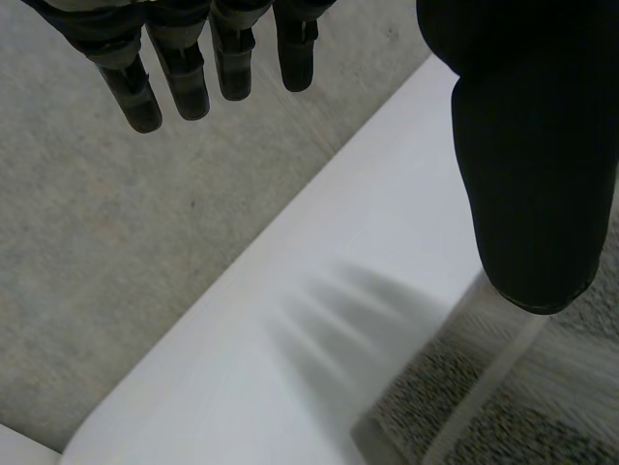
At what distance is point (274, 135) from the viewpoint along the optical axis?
22.23 inches

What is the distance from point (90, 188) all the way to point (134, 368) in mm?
252

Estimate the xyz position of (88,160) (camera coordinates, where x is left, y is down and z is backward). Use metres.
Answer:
(0.279, -0.095, -0.474)

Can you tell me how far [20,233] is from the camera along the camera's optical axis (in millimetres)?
458

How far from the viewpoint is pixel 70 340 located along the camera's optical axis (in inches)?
19.54

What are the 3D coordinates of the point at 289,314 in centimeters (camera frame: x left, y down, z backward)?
(1.9, 7.2, -34.8)

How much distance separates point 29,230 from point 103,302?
0.125 metres

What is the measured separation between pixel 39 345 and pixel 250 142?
15.23 inches

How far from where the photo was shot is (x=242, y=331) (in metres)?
0.387

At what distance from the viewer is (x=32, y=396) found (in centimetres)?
48.9

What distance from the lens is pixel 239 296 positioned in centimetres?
45.4

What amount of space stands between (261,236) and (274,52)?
0.267 m

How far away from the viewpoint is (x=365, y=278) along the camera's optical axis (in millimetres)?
309

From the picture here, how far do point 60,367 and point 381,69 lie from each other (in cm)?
64.4

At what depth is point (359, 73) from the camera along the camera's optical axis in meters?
0.605

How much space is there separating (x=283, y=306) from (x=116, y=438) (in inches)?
9.58

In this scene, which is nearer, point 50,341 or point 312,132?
point 50,341

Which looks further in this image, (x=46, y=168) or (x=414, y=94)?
(x=414, y=94)

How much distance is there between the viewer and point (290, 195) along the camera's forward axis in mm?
586

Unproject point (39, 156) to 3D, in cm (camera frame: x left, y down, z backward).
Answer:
(32.7, -9.6, -45.3)
